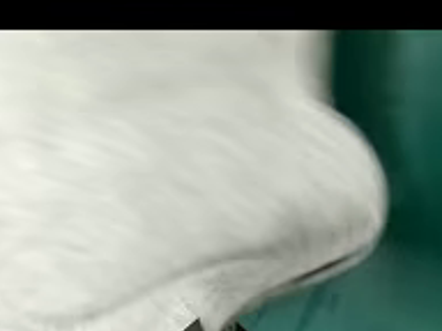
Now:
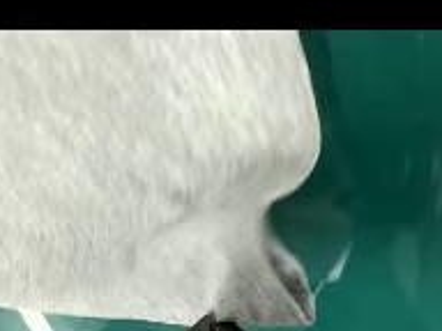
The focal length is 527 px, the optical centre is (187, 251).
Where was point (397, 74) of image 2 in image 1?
out of view
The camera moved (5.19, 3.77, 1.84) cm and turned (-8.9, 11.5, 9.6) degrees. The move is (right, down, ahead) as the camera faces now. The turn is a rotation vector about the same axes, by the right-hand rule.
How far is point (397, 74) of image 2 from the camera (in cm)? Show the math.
In image 1: out of view, so can't triangulate
Depth by eye ≈ 13.7 cm
